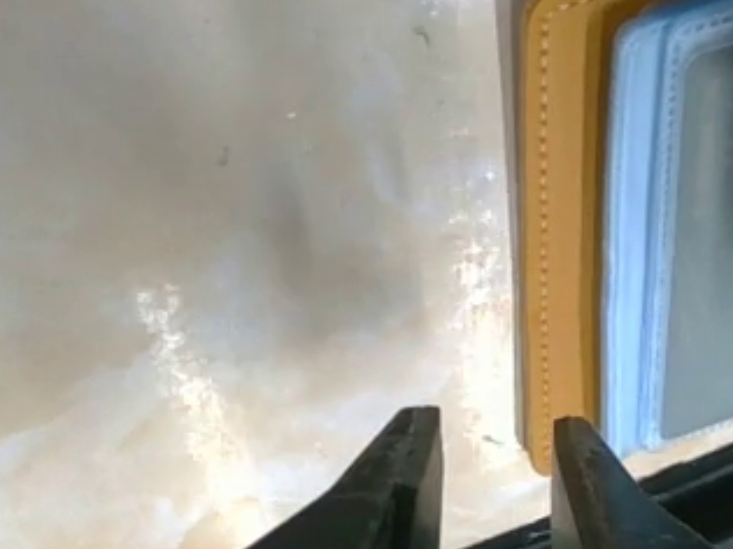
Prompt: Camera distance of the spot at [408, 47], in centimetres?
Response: 13.6

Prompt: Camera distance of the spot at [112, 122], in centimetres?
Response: 13.0

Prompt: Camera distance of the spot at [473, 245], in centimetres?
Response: 16.1

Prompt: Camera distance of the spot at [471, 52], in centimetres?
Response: 14.0

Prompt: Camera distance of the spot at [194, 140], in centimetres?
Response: 13.5

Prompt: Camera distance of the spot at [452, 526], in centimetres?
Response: 20.7

